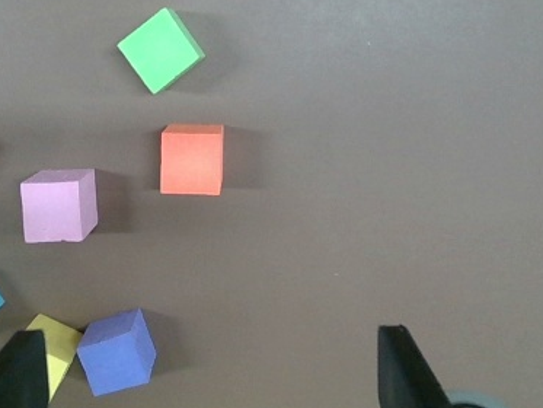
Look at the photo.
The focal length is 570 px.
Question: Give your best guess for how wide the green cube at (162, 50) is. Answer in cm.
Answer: approximately 6.2 centimeters

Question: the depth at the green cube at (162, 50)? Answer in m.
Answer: approximately 0.541 meters

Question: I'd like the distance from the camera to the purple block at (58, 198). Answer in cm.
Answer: approximately 56.7 centimeters

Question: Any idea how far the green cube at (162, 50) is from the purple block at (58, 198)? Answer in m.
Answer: approximately 0.183 meters

